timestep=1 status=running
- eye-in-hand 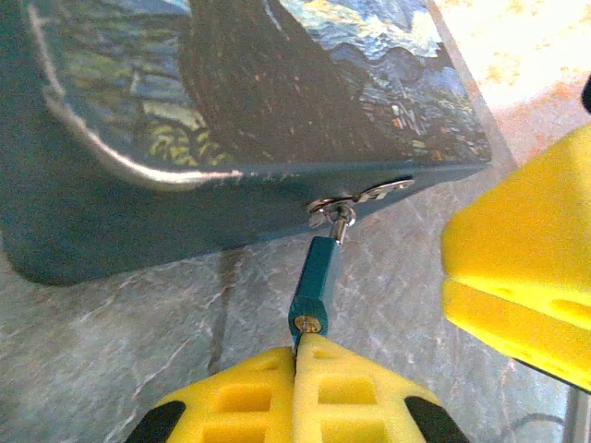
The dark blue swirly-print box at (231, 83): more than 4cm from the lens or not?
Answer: Yes.
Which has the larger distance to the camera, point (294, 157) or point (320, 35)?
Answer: Point (320, 35).
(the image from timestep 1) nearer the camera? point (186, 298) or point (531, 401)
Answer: Point (186, 298).
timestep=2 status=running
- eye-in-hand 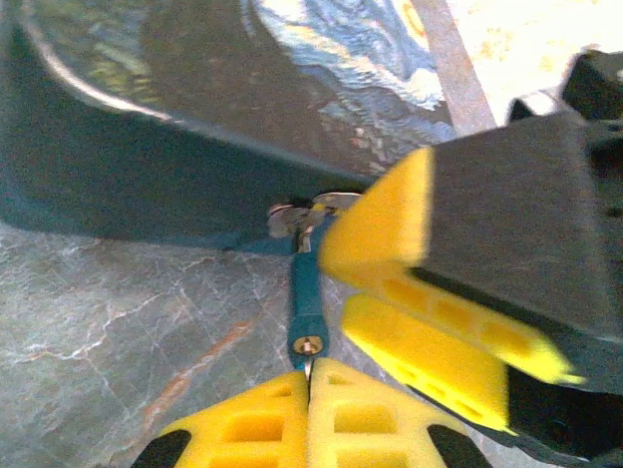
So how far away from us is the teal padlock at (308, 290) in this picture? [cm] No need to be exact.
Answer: Around 11cm.
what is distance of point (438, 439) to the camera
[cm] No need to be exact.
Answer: Around 6cm.
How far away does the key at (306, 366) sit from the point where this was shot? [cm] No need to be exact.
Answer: Around 9cm.
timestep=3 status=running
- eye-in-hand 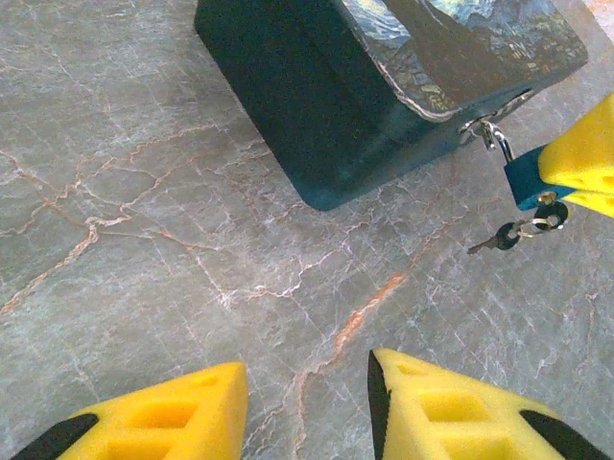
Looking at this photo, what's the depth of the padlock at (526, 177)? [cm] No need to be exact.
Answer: Around 17cm.
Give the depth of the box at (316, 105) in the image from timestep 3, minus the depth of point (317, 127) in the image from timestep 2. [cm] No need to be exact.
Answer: 3cm.
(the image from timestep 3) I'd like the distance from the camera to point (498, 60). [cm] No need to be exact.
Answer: Around 15cm.
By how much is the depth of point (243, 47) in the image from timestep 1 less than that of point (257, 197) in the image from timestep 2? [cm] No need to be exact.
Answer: 4cm.
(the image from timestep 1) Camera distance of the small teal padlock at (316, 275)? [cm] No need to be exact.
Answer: Around 10cm.
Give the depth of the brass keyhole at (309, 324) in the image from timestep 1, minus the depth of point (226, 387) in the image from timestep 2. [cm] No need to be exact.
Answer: -5cm.
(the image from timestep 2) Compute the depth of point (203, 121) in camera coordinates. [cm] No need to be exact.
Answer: Around 8cm.
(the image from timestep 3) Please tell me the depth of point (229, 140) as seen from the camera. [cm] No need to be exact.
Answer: Around 17cm.
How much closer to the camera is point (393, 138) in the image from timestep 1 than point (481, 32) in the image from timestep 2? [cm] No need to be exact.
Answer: 53cm.
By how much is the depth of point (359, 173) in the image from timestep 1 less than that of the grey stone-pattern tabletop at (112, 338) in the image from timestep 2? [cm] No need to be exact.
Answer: 4cm.
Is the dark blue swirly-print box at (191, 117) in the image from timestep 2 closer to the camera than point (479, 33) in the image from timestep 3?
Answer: Yes.
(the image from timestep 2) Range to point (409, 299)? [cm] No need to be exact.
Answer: Around 9cm.
